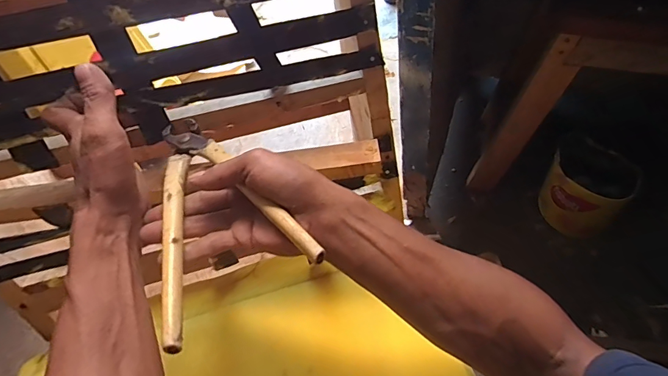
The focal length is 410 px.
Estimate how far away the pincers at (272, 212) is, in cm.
35.0
